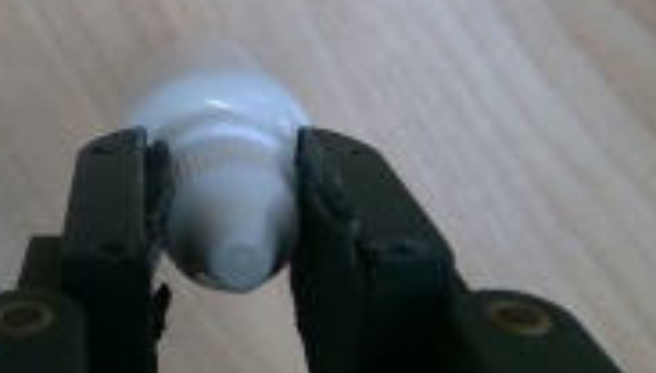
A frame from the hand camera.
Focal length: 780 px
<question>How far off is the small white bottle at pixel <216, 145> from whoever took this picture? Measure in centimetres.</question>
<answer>10.6 cm</answer>
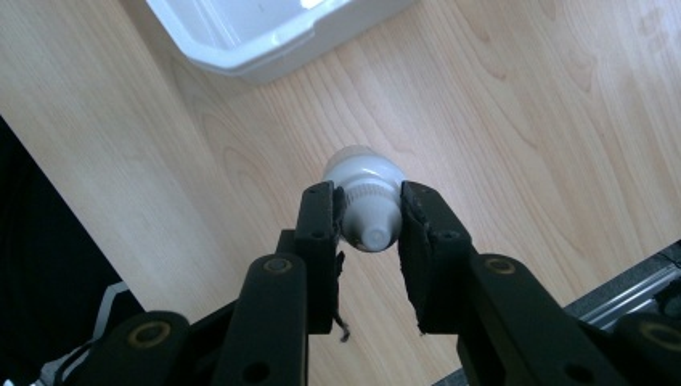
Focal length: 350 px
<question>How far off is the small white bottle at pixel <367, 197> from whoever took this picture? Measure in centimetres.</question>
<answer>10.1 cm</answer>
